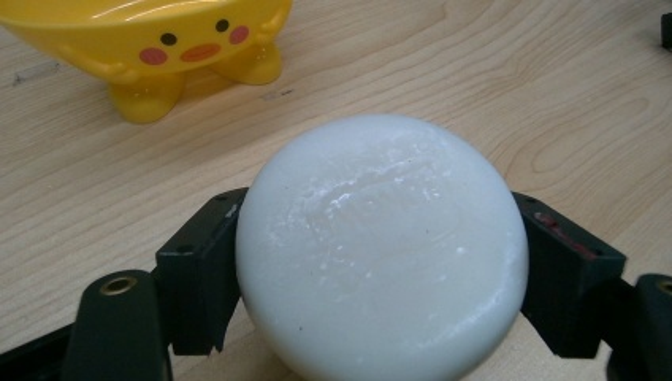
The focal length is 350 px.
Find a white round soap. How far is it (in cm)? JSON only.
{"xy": [381, 242], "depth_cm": 7.1}
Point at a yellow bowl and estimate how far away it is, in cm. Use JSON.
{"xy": [137, 42], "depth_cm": 12.8}
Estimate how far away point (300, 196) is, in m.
0.075
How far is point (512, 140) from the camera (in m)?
0.184
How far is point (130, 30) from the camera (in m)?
0.124
